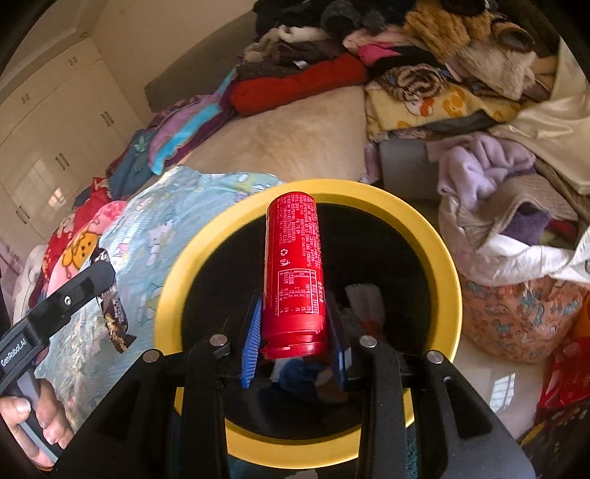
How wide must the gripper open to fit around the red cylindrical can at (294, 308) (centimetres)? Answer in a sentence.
The real-world width of the red cylindrical can at (294, 308) is close to 2.9 cm.
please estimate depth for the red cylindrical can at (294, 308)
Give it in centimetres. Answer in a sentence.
In camera coordinates, the red cylindrical can at (294, 308) has a depth of 9.6 cm.
